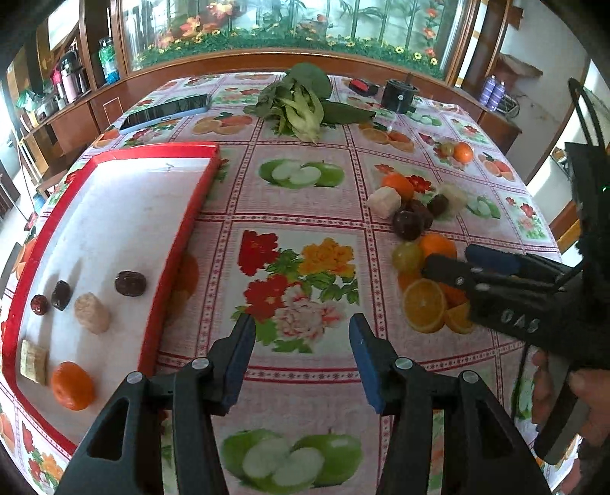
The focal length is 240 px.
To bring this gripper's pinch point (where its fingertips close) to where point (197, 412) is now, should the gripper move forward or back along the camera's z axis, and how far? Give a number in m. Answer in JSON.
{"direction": "back", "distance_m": 0.078}

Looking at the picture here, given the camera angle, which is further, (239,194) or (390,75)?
(390,75)

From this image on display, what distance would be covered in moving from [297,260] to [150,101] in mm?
498

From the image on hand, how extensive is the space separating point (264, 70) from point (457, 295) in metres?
1.21

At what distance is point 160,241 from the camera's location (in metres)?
0.17

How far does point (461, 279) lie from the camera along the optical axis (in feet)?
0.40

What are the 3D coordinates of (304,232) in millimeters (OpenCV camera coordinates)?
(1, -20, 192)

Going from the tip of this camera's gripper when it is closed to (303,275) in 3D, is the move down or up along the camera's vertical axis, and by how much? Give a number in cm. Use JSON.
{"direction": "up", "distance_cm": 2.2}

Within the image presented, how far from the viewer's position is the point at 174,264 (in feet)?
0.47

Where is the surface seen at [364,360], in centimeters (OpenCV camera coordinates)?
(2.6, 4.2, 8.8)

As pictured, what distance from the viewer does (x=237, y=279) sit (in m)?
0.17

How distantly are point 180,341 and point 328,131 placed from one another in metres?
0.30

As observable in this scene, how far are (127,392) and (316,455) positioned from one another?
0.12 meters

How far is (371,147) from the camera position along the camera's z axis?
27.4 cm

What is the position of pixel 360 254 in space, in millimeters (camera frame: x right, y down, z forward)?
(47, -2, 186)

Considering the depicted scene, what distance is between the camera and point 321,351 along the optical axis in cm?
14.4

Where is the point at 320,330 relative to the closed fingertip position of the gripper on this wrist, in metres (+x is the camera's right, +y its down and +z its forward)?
(0.012, 0.014, 0.021)

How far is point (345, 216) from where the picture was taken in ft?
0.67

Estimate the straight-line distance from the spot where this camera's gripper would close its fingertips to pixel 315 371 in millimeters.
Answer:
39

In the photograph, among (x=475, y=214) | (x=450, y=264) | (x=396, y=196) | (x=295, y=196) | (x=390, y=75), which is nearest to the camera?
(x=450, y=264)

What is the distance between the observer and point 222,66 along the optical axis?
0.81 metres

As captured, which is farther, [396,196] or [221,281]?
[396,196]

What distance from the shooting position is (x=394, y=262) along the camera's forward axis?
17.2 cm

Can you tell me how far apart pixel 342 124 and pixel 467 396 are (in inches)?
13.72

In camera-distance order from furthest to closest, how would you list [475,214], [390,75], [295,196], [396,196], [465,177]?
[390,75]
[465,177]
[475,214]
[295,196]
[396,196]

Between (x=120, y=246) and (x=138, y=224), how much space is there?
28mm
